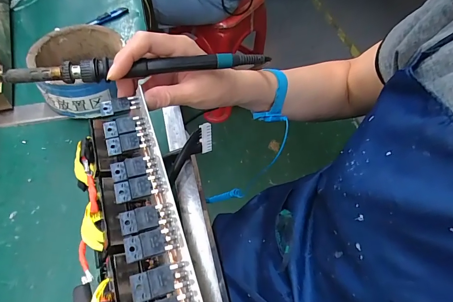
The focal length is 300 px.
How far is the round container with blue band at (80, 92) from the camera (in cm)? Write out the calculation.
Endpoints: (29, 48), (121, 48)
True span ≈ 12.5 cm
Apparent span = 121 - 29 = 92 px
Depth = focal length · true span / apparent span = 300 · 12.5 / 92 = 40.8 cm
